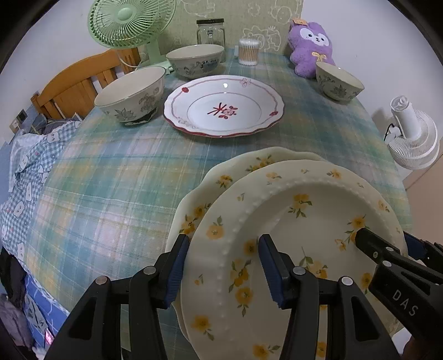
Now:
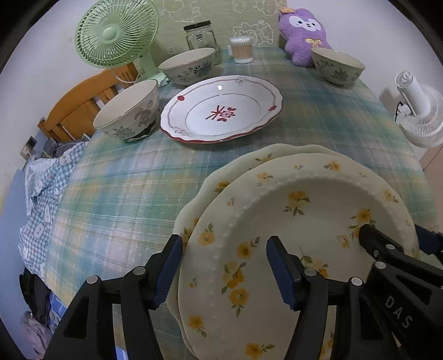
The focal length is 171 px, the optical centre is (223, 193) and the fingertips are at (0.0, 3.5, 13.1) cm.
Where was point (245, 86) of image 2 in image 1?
[248, 88]
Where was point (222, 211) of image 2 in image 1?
[232, 205]
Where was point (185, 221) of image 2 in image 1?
[186, 210]
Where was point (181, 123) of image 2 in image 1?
[183, 114]
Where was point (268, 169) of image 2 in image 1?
[277, 169]
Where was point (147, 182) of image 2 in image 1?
[143, 168]
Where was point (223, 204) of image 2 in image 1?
[233, 198]
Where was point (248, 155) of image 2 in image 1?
[250, 154]
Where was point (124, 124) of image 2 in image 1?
[127, 106]
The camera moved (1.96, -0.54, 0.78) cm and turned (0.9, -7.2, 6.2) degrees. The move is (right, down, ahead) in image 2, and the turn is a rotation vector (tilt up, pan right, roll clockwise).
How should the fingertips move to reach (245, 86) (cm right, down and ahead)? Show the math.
Match in image 1: (248, 88)
Lens distortion: noticeable, but triangulation still works here
Without the rotation = (248, 88) rotated by (-0.9, 7.2, -6.2) degrees = (258, 86)
Disparity in x = 258 - 245 = 13 px
Pixels from centre = 258 - 223 = 35 px
Depth = (focal length * move right - pixels from centre * move ahead) / disparity = (171 * 1.96 - 35 * 0.78) / 13 = (335.16 - 27.3) / 13 = 307.86 / 13 = 23.7 cm
Right of the camera ~ 3.6 cm
Down from the camera ~ -17.4 cm
Offset = (right, down, depth) - fingertips = (3.6, -17.4, 23.7) - (0.0, 3.5, 13.1) = (3.6, -20.9, 10.6) cm
Would closing now pinch that exact spot? no
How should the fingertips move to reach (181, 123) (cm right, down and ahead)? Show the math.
Match in image 1: (183, 114)
Lens distortion: noticeable, but triangulation still works here
Without the rotation = (183, 114) rotated by (-0.9, 7.2, -6.2) degrees = (197, 123)
Disparity in x = 197 - 181 = 16 px
Pixels from centre = 197 - 223 = -26 px
Depth = (focal length * move right - pixels from centre * move ahead) / disparity = (171 * 1.96 - (-26) * 0.78) / 16 = (335.16 - (-20.28)) / 16 = 355.44 / 16 = 22.2 cm
Right of the camera ~ -5.9 cm
Down from the camera ~ -9.9 cm
Offset = (right, down, depth) - fingertips = (-5.9, -9.9, 22.2) - (0.0, 3.5, 13.1) = (-5.9, -13.4, 9.1) cm
Would closing now pinch that exact spot? no
